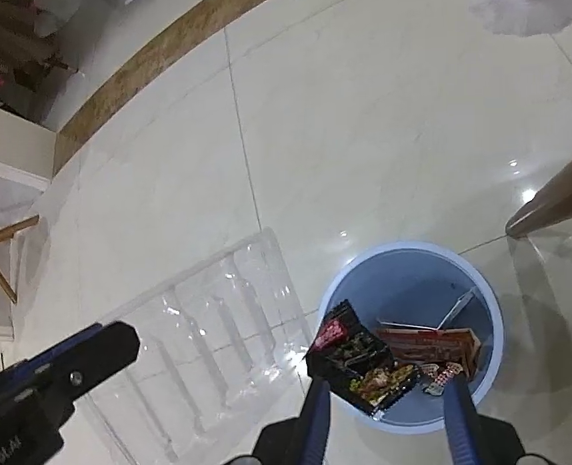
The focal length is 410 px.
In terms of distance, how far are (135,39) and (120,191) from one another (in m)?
0.78

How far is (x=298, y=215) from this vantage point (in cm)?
91.5

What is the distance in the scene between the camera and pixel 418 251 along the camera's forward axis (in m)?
0.50

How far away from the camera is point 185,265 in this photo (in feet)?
3.49

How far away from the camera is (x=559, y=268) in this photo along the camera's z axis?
1.997ft

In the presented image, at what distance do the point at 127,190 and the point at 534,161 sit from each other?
3.831 feet

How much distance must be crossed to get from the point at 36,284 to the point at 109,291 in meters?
0.65

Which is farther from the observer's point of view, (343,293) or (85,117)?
(85,117)

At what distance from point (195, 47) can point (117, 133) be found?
417 mm

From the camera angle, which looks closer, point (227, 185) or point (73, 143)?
point (227, 185)

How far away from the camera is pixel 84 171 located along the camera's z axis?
4.945ft

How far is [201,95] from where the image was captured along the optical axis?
1210 mm

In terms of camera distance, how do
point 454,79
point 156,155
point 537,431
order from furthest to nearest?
point 156,155 → point 454,79 → point 537,431

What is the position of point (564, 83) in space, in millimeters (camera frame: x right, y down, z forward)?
(553, -338, 676)

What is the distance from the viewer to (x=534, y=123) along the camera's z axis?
694 mm

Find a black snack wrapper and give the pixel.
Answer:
(357,367)

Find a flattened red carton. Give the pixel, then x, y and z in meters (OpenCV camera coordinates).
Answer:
[427, 347], at (0.211, 0.174, 0.575)

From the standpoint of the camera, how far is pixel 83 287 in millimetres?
1333

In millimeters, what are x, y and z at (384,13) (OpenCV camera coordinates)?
(221, -583, 948)
